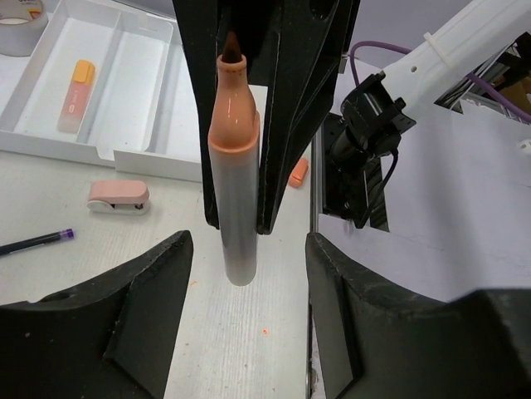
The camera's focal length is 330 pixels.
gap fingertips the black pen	28cm
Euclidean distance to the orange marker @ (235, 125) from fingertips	7cm
